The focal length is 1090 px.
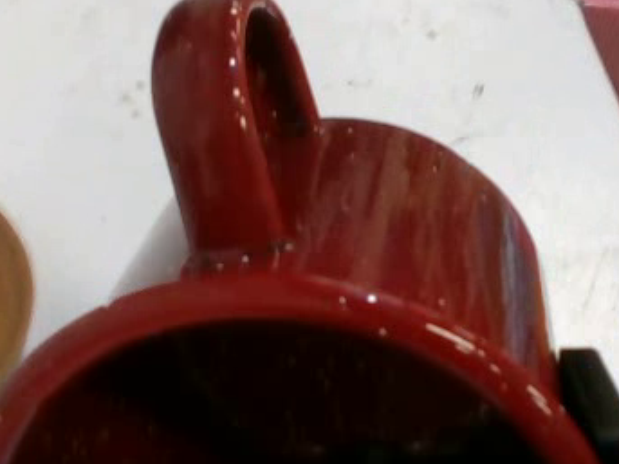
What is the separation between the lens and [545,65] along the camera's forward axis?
54.4 cm

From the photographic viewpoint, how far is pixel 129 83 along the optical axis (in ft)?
1.638

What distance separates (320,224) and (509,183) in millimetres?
346

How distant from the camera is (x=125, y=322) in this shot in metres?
0.128

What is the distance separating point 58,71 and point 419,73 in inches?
6.66

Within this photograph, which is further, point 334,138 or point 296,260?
point 334,138

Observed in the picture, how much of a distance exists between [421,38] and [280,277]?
1.442 feet

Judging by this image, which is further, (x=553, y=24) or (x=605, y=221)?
(x=553, y=24)

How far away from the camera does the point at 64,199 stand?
0.443 meters

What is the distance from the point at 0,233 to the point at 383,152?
0.266 metres

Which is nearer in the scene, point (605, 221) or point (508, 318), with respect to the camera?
point (508, 318)

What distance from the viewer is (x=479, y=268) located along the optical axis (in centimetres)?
14.8

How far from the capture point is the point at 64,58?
0.507 metres

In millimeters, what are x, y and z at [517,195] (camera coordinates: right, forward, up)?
(91, 473, 16)

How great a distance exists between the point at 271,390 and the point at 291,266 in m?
0.068

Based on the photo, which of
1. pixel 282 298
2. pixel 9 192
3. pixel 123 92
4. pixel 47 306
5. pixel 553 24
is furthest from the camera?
pixel 553 24

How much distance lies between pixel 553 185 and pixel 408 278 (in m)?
0.360

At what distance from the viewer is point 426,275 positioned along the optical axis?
0.450 feet

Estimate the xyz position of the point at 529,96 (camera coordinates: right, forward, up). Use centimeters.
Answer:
(10.7, 52.4, 6.6)

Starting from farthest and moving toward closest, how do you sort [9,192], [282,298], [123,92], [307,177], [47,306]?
1. [123,92]
2. [9,192]
3. [47,306]
4. [307,177]
5. [282,298]

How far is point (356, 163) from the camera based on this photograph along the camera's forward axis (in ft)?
0.546

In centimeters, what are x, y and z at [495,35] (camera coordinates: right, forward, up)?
(9.6, 56.0, 10.2)

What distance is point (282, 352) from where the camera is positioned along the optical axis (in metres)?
0.191
